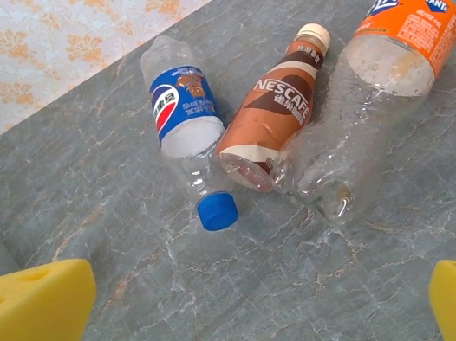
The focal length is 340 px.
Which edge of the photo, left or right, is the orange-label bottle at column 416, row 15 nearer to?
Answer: right
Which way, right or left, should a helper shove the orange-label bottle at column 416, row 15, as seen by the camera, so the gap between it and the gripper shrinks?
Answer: left
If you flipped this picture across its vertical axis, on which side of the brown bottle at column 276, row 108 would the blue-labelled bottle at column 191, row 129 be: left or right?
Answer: right
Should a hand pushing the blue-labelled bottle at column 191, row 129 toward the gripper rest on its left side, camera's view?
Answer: yes
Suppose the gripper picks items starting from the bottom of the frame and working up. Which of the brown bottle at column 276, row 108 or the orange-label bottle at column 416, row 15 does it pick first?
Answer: the brown bottle
